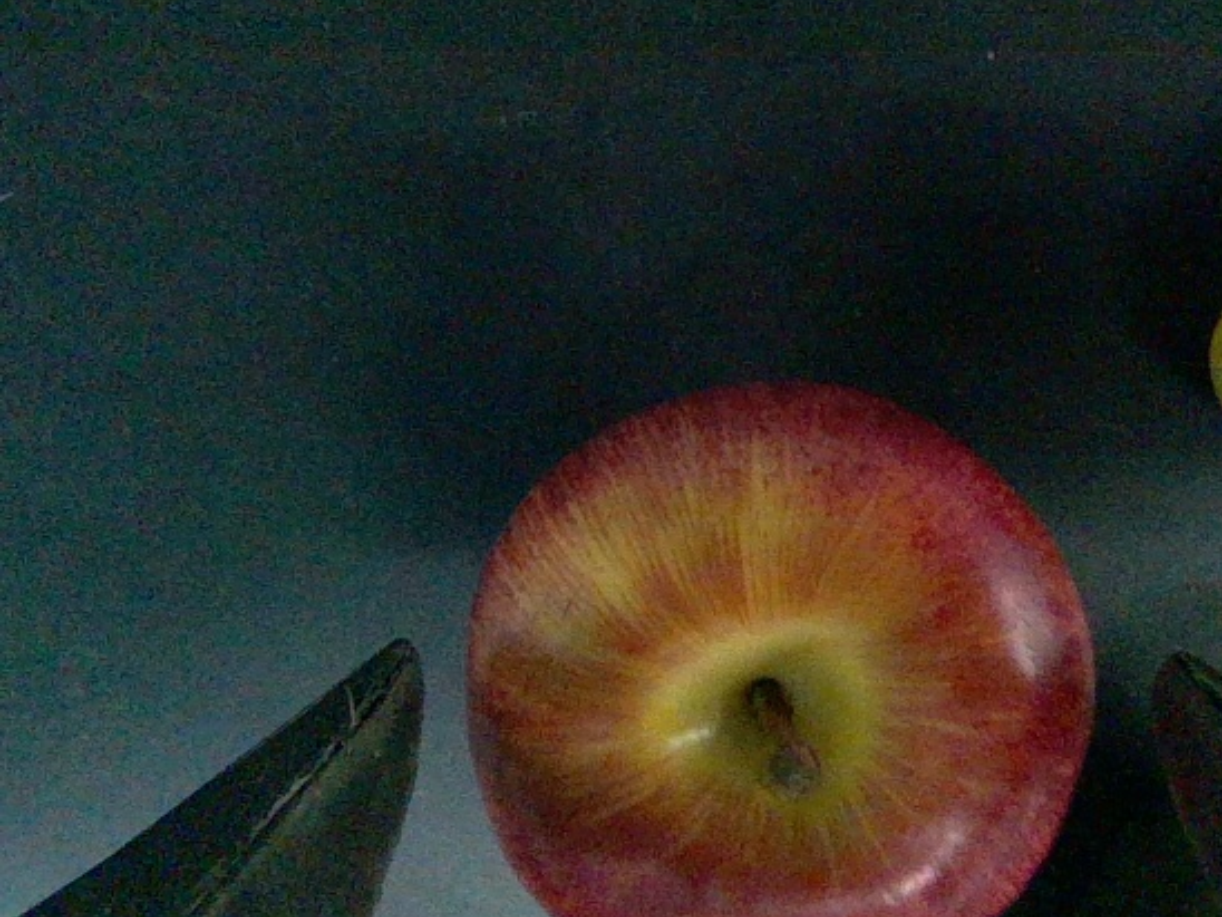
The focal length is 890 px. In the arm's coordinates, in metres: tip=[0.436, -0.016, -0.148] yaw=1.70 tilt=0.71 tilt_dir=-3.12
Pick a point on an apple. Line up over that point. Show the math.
Apple: pixel (781, 690)
Going straight down, the gripper lands at: (783, 678)
Gap right in the picture ≈ -0.001 m
Gap up in the picture ≈ -0.002 m
Picture right, in the arm's axes = (cos(yaw), sin(yaw)) = (cos(1.70), sin(1.70)) = (-0.129, 0.992)
Picture up, in the arm's axes = (-sin(yaw), cos(yaw)) = (-0.992, -0.129)
Move = gap right × picture right + gap up × picture up = -0.001 × (-0.129, 0.992) + (-0.002) × (-0.992, -0.129) = (0.002, -0.001) m
Goal = tip + move = (0.436, -0.016) + (0.002, -0.001) = (0.438, -0.017) m
Distance to move = √(0.002² + (-0.001)²) = 0.002 m
Lined up already (within 0.02 m)? 0.002 < 0.02, so yes
